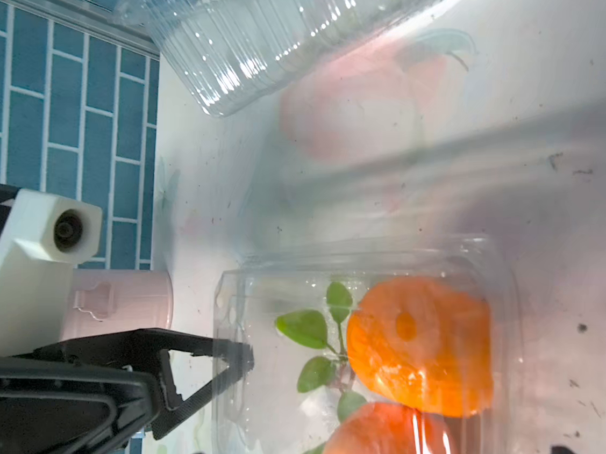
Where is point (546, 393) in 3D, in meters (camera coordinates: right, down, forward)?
(0.098, 0.063, 0.128)

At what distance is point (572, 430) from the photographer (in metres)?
0.118

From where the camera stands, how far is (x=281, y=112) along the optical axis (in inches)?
12.71

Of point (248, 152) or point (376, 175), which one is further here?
point (248, 152)

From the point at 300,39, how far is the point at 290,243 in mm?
153

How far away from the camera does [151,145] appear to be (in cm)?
70.1

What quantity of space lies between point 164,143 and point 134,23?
7.30 inches

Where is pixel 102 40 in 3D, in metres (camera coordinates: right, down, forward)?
(-0.304, -0.270, 0.664)

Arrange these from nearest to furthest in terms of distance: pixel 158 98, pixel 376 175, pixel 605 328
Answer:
1. pixel 605 328
2. pixel 376 175
3. pixel 158 98

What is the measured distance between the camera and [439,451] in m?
0.137

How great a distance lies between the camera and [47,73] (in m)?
0.631

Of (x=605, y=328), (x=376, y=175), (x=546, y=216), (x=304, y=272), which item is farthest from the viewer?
(x=304, y=272)

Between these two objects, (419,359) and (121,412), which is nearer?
(419,359)

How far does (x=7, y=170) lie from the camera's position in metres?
0.604

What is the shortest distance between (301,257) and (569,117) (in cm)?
19.3

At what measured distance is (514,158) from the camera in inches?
5.92

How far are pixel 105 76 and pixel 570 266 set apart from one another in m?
0.718

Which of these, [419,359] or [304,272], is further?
[304,272]

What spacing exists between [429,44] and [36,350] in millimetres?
238

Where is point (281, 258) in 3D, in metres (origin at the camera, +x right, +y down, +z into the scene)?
(-0.015, 0.025, 0.304)

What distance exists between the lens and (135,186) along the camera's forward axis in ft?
2.251

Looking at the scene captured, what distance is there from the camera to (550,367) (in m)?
0.128

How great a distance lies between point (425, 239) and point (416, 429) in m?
0.088
